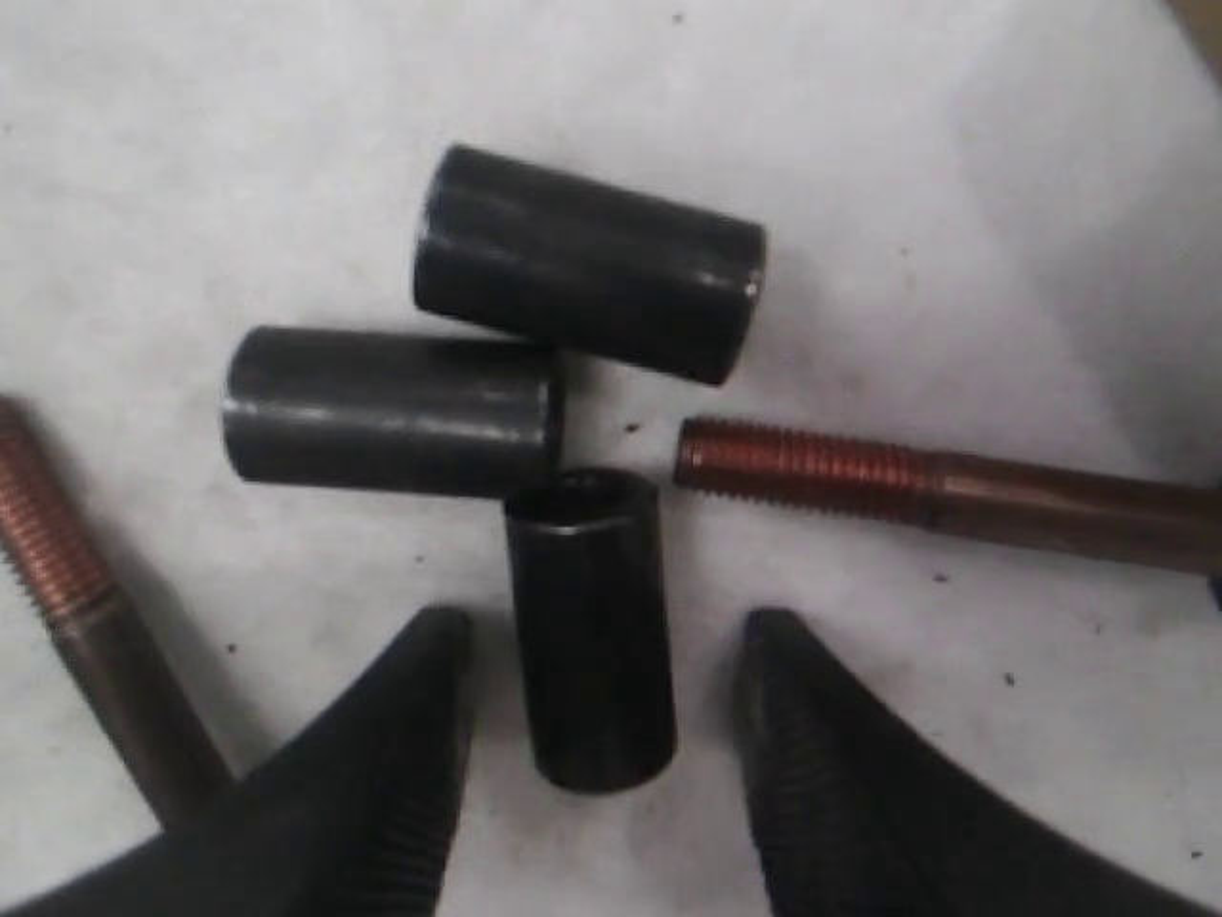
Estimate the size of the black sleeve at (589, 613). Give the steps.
Physical span: about 3.8 cm
Edge pixels: (578, 469), (604, 794)
Span in pixels = sqrt((604 - 578)^2 + (794 - 469)^2) = 326 px
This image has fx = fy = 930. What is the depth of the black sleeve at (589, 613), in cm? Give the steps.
Depth = focal length * physical span / span in pixels = 930 * 3.8 / 326 = 10.8 cm
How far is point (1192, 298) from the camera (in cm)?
10.7
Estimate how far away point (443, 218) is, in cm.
9.1
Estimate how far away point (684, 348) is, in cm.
9.4
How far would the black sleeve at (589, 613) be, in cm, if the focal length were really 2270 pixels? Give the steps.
Depth = focal length * physical span / span in pixels = 2270 * 3.8 / 326 = 26.5 cm
